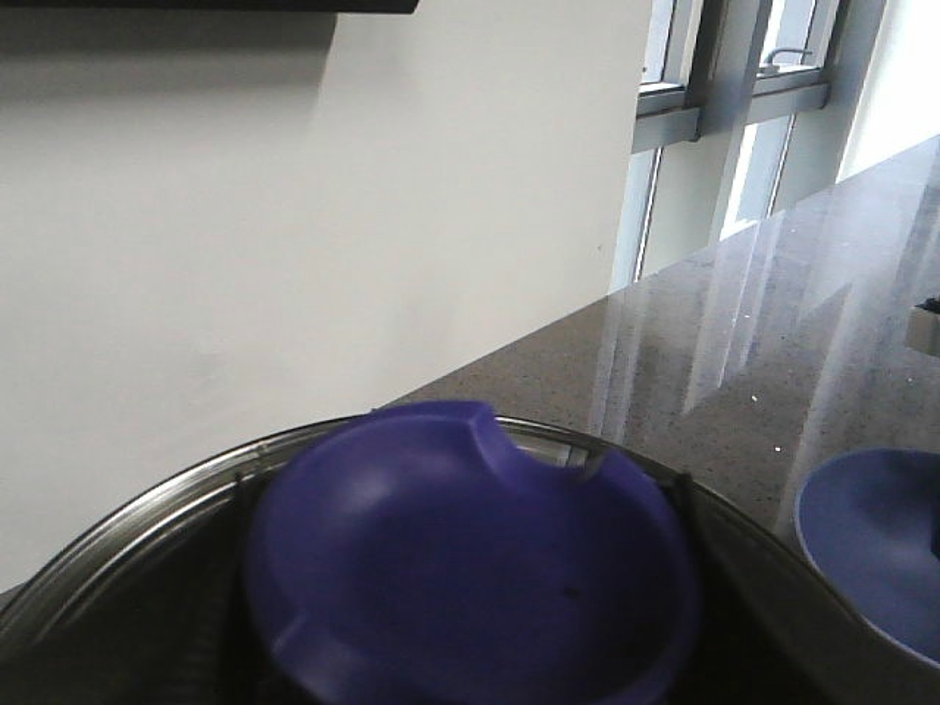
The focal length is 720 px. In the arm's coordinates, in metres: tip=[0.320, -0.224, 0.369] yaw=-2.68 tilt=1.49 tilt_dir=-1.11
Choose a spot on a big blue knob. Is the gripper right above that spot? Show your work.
Big blue knob: at (470, 573)
Where the gripper would land: (468, 528)
Error right in the picture ≈ 0.000 m
Error up in the picture ≈ -0.023 m
Picture right, in the arm's axes = (cos(yaw), sin(yaw)) = (cos(-2.68), sin(-2.68)) = (-0.895, -0.445)
Picture up, in the arm's axes = (-sin(yaw), cos(yaw)) = (0.445, -0.895)
Move = error right × picture right + error up × picture up = 0.000 × (-0.895, -0.445) + (-0.023) × (0.445, -0.895) = (-0.010, 0.021) m
Target = tip + move = (0.320, -0.224) + (-0.010, 0.021) = (0.310, -0.203) m
Distance to move = √((-0.010)² + 0.021²) = 0.023 m
Lined up (within 0.02 m)? 0.023 ≥ 0.02, so no
